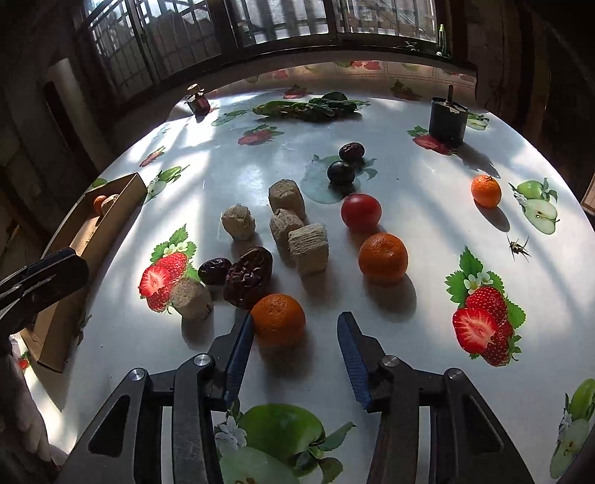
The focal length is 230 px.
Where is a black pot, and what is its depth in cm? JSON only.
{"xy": [447, 120], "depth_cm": 21.8}
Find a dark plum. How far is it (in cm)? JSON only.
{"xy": [340, 172], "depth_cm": 20.1}
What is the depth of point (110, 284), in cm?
19.3
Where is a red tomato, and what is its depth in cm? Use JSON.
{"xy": [361, 210], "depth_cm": 15.9}
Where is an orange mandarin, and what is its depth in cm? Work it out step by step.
Location: (278, 319)
Endpoints: (272, 293), (285, 346)
Apparent span = √((285 − 272)² + (346 − 293)²) = 55 px
True span ≈ 3.0 cm
Distance = focal length × true span / apparent span = 230 × 3.0 / 55 = 12.5 cm
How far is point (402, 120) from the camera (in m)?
0.299
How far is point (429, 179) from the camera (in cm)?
20.2
